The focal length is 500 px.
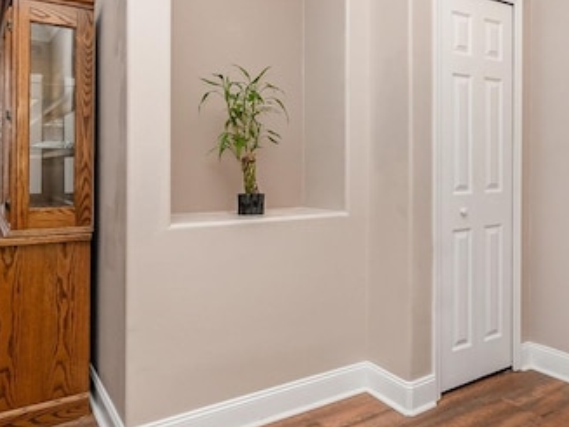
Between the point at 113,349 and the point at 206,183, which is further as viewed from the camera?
the point at 206,183

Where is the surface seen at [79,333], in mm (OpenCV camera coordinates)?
(-955, 557, 2478)

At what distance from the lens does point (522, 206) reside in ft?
9.10

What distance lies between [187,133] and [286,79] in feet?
2.14

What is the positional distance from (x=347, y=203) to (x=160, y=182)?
3.13 ft

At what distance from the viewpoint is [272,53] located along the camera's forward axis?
9.07 feet

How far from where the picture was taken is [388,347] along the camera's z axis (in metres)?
2.49

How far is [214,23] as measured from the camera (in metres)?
2.61

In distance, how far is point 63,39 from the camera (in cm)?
239

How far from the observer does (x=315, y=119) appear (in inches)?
109

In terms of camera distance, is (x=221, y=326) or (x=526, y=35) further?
(x=526, y=35)

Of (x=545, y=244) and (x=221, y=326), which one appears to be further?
(x=545, y=244)

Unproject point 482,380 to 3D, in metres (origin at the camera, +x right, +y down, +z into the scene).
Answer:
(1.08, 0.90, 2.68)

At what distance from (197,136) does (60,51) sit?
0.74m

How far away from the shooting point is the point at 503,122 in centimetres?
266

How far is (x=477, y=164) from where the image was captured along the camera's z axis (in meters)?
2.58

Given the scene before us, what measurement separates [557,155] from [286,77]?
1.58 meters

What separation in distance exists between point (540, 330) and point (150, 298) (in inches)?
84.3

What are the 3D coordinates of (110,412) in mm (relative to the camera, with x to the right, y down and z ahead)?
(-731, 838, 2252)

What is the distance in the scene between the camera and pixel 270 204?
281cm

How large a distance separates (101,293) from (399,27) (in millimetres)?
1906
